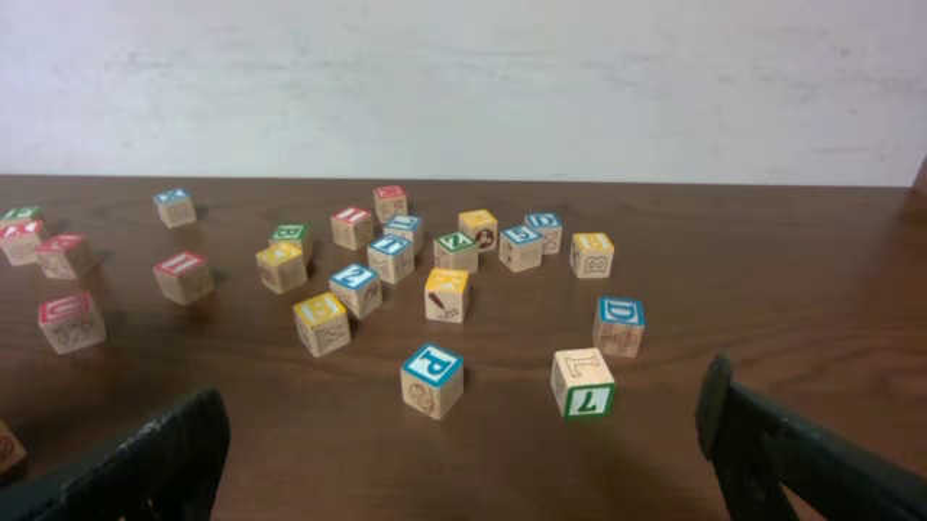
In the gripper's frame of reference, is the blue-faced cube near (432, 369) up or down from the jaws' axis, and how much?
down 11.4 cm
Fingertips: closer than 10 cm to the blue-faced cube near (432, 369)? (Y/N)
N
